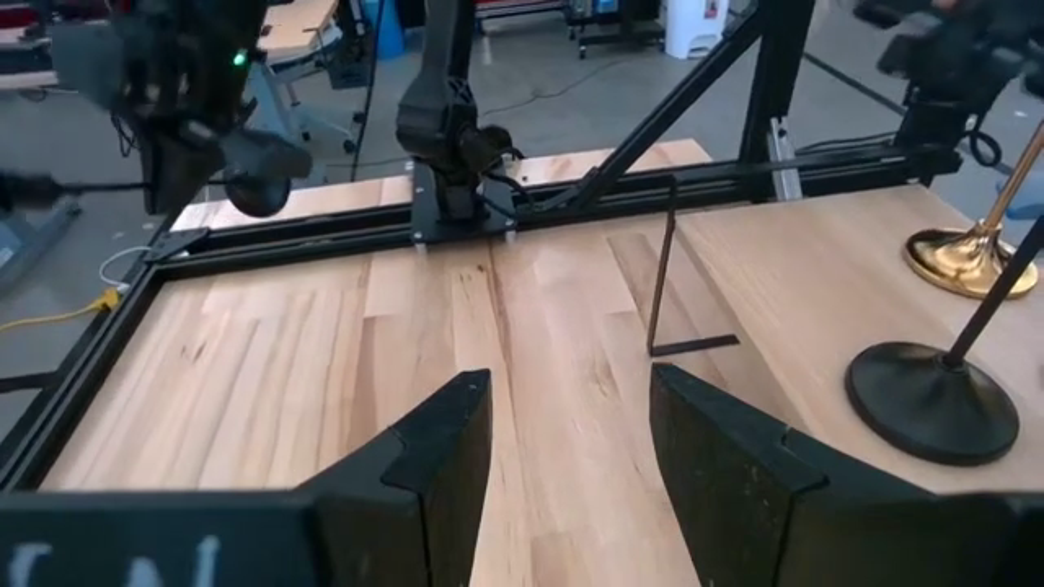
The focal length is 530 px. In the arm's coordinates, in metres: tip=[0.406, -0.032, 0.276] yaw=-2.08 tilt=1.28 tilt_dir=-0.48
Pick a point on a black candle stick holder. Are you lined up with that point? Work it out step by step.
Black candle stick holder: pixel (925, 398)
Going straight down, the gripper lands: below the image
Error right in the image ≈ 0.163 m
Error up in the image ≈ 0.088 m
Image right, in the arm's axes = (cos(yaw), sin(yaw)) = (cos(-2.08), sin(-2.08)) = (-0.487, -0.873)
Image up, in the arm's axes = (-sin(yaw), cos(yaw)) = (0.873, -0.487)
Move = error right × image right + error up × image up = 0.163 × (-0.487, -0.873) + 0.088 × (0.873, -0.487) = (-0.003, -0.185) m
New position = tip + move = (0.406, -0.032) + (-0.003, -0.185) = (0.403, -0.217) m
Distance to move = √((-0.003)² + (-0.185)²) = 0.185 m
Lined up (within 0.02 m)? 0.185 ≥ 0.02, so no
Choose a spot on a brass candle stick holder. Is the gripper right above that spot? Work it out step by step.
Brass candle stick holder: pixel (958, 258)
Going straight down, the gripper lands: below the image
Error right in the image ≈ 0.244 m
Error up in the image ≈ 0.196 m
Image right, in the arm's axes = (cos(yaw), sin(yaw)) = (cos(-2.08), sin(-2.08)) = (-0.487, -0.873)
Image up, in the arm's axes = (-sin(yaw), cos(yaw)) = (0.873, -0.487)
Move = error right × image right + error up × image up = 0.244 × (-0.487, -0.873) + 0.196 × (0.873, -0.487) = (0.052, -0.308) m
New position = tip + move = (0.406, -0.032) + (0.052, -0.308) = (0.458, -0.340) m
Distance to move = √(0.052² + (-0.308)²) = 0.312 m
Lined up (within 0.02 m)? 0.312 ≥ 0.02, so no
